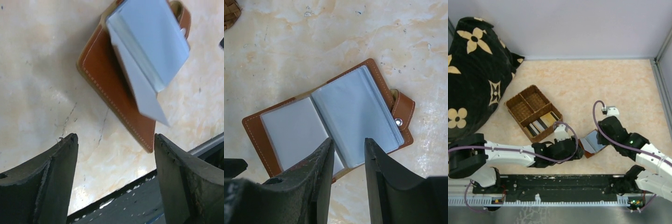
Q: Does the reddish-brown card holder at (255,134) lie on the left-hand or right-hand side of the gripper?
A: left
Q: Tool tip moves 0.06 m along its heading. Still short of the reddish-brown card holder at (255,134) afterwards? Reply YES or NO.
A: NO
